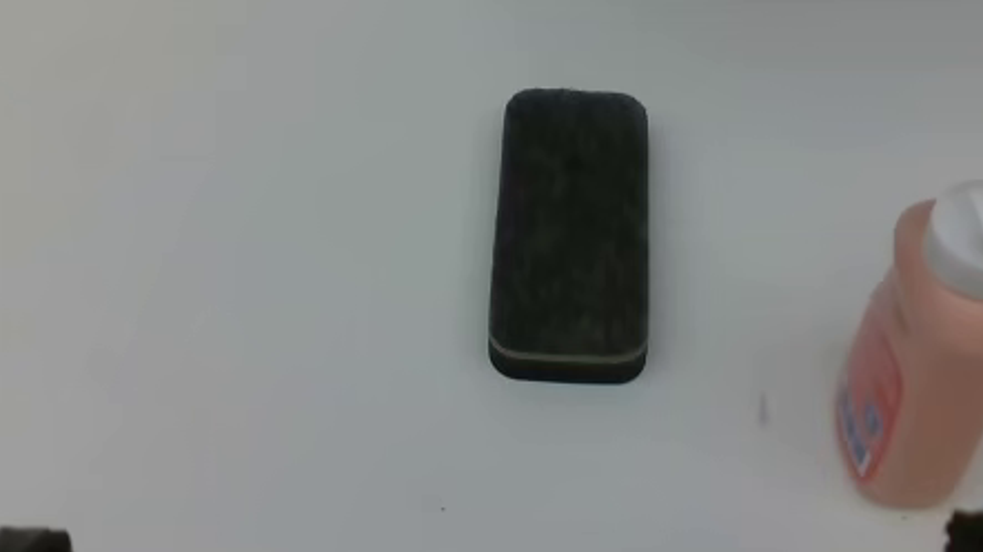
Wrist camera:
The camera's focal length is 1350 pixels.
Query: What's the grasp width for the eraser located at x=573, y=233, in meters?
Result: My estimate is 0.043 meters.
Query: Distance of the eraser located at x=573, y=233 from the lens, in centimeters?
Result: Approximately 37.8 centimeters.
